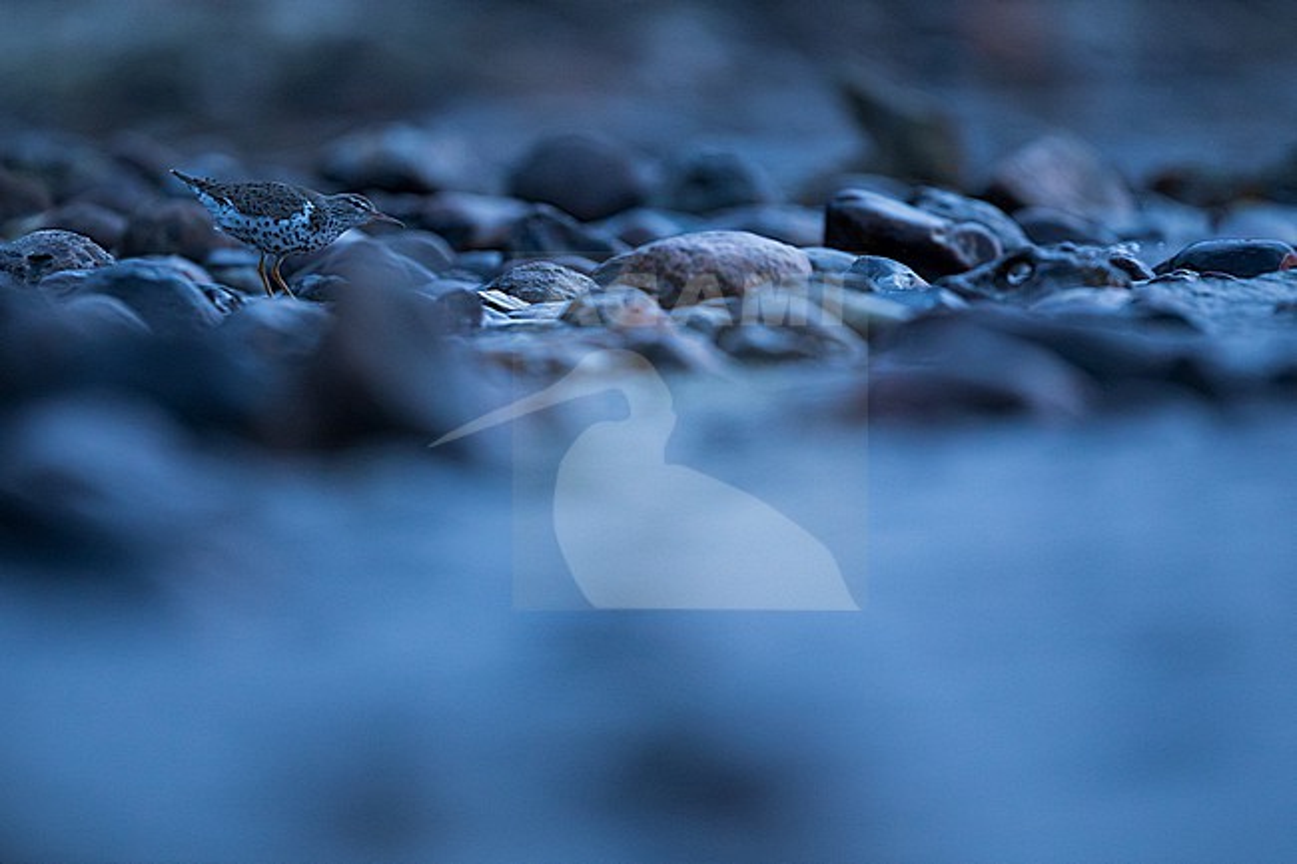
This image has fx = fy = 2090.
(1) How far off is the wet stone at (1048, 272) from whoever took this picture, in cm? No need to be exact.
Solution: Approximately 154 cm.
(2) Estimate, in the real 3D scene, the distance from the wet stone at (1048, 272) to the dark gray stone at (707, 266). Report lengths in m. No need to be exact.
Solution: roughly 0.25 m
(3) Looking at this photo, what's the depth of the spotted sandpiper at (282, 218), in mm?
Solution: About 1664 mm from the camera.
